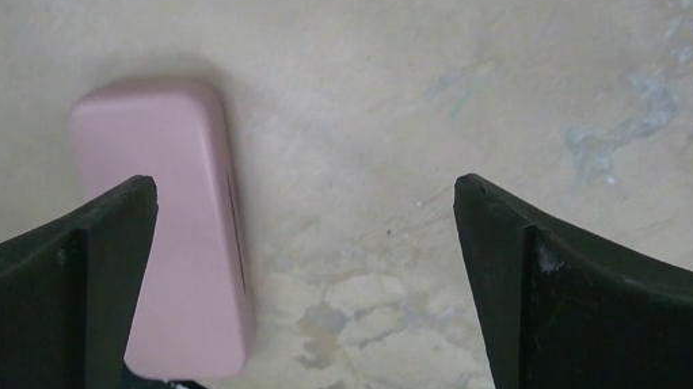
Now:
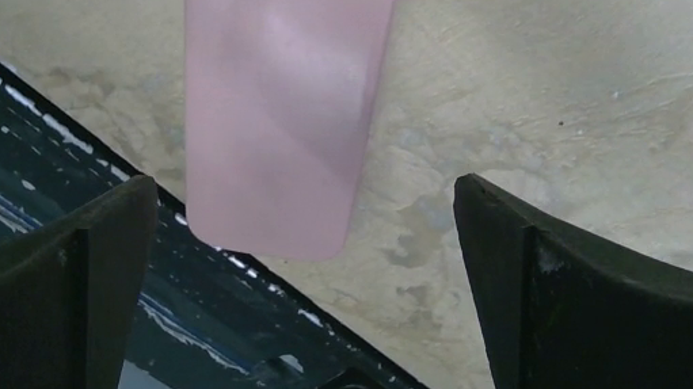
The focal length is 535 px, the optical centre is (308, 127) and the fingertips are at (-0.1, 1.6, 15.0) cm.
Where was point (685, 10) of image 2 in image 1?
[438, 137]
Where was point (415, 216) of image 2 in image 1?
[310, 324]
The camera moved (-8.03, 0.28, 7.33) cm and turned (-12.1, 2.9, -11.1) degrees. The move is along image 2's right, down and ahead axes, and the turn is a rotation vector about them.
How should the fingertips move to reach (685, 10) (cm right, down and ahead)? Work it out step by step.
Match in image 1: (438, 137)
Lens distortion: small
Without the rotation = (438, 137) rotated by (12.1, -2.9, 11.1) degrees = (418, 47)
Disparity in x = 418 - 685 = -267 px
Pixels from centre = 418 - 308 = 110 px
Depth = (focal length * move right - pixels from centre * move ahead) / disparity = (535 * (-8.03) - 110 * 7.33) / (-267) = (-4296.05 - 806.3) / (-267) = -5102.35 / (-267) = 19.1 cm
Right of the camera ≈ 13.7 cm
Down from the camera ≈ -4.3 cm
Offset = (right, down, depth) - fingertips = (13.7, -4.3, 19.1) - (-0.1, 1.6, 15.0) = (13.8, -5.9, 4.1) cm
Is that point where the fingertips would close? no
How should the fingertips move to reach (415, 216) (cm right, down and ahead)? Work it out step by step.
Match in image 1: (310, 324)
Lens distortion: small
Without the rotation = (310, 324) rotated by (12.1, -2.9, 11.1) degrees = (258, 199)
Disparity in x = 258 - 415 = -157 px
Pixels from centre = 258 - 308 = -50 px
Depth = (focal length * move right - pixels from centre * move ahead) / disparity = (535 * (-8.03) - (-50) * 7.33) / (-157) = (-4296.05 - (-366.5)) / (-157) = -3929.55 / (-157) = 25.0 cm
Right of the camera = (x - centre x) * depth / focal length = (415 - 308) * 25.0 / 535 = 5.0 cm
Down from the camera = (y - centre y) * depth / focal length = (216 - 127) * 25.0 / 535 = 4.2 cm
Offset = (right, down, depth) - fingertips = (5.0, 4.2, 25.0) - (-0.1, 1.6, 15.0) = (5.1, 2.6, 10.0) cm
Is that point where the fingertips would close? no
